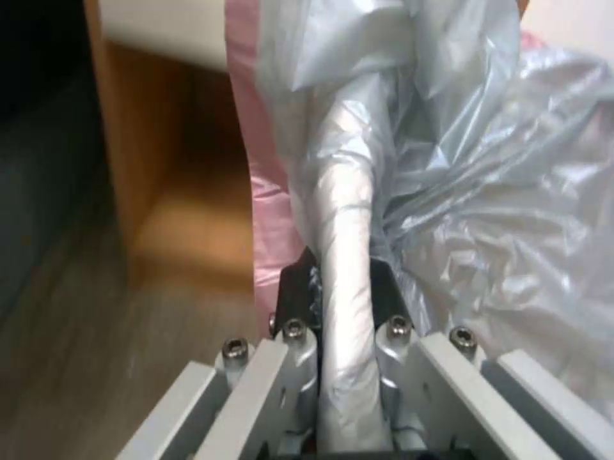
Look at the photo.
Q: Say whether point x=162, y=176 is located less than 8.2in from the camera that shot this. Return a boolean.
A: false
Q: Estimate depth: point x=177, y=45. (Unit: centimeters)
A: Looks like 30cm.
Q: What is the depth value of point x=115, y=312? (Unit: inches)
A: 17in from the camera.
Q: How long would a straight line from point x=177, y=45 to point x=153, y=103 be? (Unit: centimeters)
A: Approximately 15cm.
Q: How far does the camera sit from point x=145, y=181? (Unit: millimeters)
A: The depth is 432mm.
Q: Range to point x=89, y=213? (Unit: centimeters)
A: Looks like 49cm.
